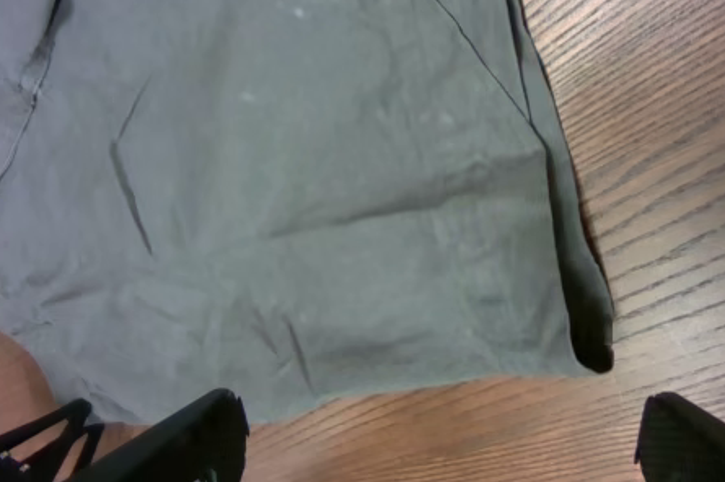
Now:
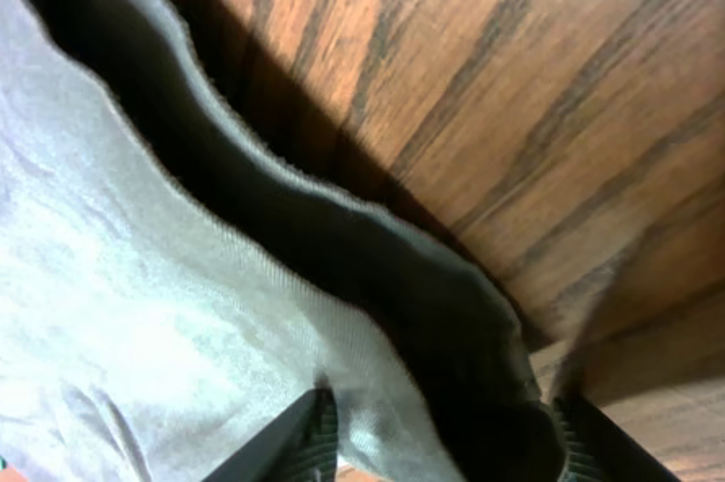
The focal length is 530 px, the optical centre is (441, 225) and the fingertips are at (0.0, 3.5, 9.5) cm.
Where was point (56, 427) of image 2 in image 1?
[203, 329]
